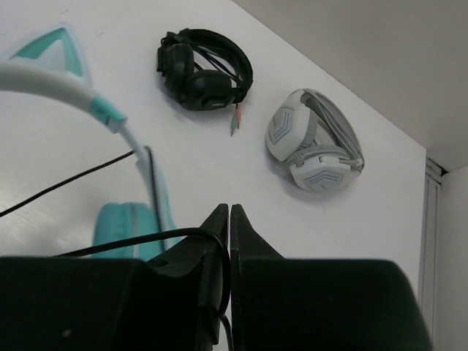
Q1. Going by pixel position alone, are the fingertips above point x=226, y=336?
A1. Yes

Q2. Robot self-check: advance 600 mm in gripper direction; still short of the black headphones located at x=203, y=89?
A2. No

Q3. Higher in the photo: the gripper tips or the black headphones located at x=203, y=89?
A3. The black headphones located at x=203, y=89

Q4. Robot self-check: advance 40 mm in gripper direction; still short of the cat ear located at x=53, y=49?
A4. Yes

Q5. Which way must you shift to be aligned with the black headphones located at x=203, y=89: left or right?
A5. left

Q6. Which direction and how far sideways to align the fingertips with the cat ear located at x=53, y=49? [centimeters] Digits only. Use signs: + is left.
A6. 12.0

